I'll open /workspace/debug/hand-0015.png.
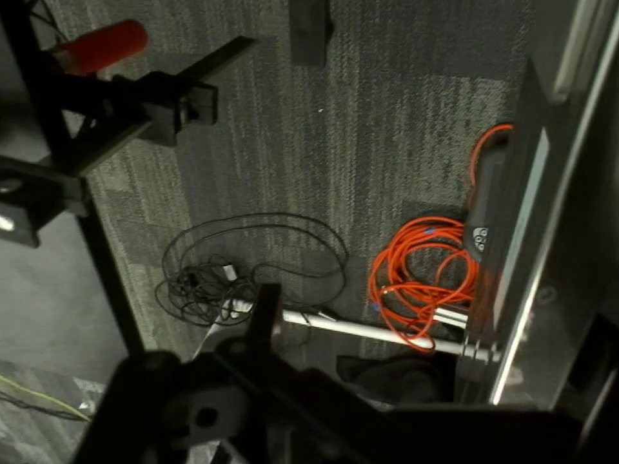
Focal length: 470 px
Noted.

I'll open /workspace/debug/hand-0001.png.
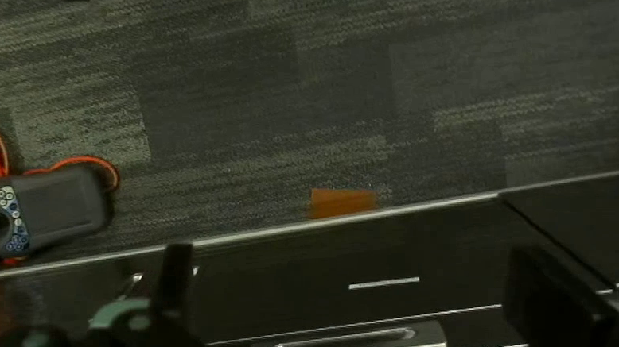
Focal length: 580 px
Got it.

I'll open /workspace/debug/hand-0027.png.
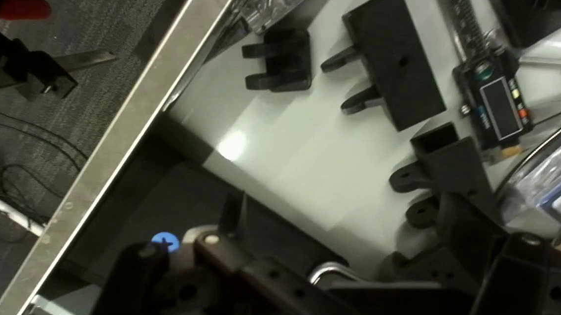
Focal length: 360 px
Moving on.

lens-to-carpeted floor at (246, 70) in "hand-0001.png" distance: 120.7 cm
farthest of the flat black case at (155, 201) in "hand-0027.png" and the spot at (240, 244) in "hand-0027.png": The flat black case at (155, 201) in "hand-0027.png"
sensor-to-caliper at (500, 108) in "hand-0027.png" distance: 24.0 cm
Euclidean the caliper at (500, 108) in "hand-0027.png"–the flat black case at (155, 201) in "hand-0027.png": 24.8 cm
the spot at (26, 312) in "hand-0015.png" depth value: 28.7 cm
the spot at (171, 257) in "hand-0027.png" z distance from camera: 11.2 cm
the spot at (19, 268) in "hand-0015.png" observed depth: 26.0 cm
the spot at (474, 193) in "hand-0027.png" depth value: 24.4 cm
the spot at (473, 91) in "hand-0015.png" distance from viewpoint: 93.8 cm
